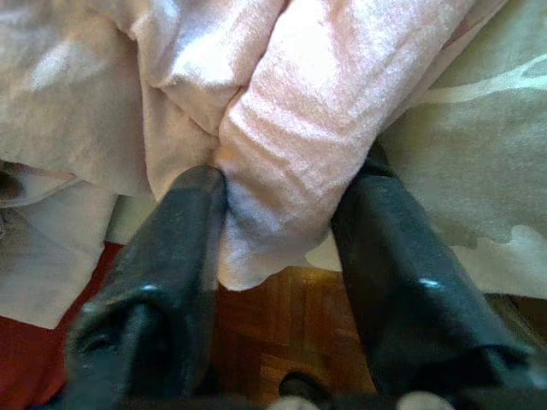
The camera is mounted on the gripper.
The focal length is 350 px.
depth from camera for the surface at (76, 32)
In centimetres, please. Around 8.1cm
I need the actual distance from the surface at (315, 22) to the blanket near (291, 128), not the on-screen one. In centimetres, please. Around 2.2cm
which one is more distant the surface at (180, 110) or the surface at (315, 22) The surface at (180, 110)
